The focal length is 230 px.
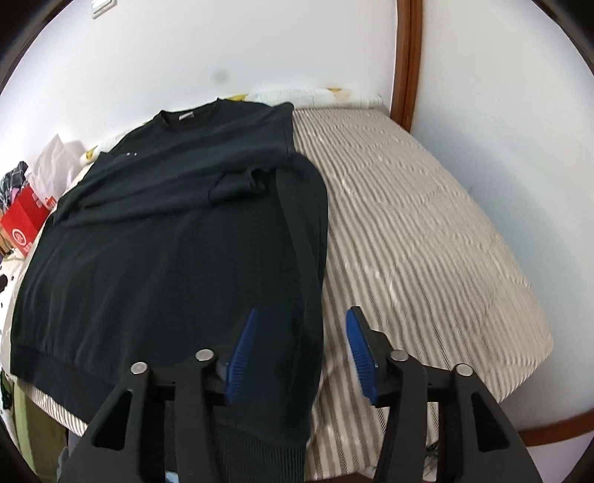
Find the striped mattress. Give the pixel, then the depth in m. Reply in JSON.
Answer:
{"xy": [427, 223], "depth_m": 0.235}

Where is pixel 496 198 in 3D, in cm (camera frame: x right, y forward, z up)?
(37.8, 31.8, 10.5)

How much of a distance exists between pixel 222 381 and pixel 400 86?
712mm

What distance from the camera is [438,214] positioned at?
0.24 meters

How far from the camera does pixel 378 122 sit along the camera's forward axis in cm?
44.4

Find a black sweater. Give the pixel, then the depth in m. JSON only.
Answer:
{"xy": [166, 242], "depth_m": 0.210}

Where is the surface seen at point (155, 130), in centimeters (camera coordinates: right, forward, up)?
(-35.5, 42.4, 29.8)

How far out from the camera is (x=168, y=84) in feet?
1.33

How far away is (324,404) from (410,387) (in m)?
0.09

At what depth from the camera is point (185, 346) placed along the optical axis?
148 mm

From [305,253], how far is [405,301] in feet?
0.30

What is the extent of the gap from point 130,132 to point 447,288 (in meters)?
0.72

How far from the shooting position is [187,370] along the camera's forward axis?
66 mm

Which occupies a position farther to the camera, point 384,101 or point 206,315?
point 384,101

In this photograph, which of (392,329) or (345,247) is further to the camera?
(345,247)

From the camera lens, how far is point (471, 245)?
21.4 centimetres

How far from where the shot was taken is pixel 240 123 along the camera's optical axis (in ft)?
1.35

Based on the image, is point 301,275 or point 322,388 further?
point 301,275

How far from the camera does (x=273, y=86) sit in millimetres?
479
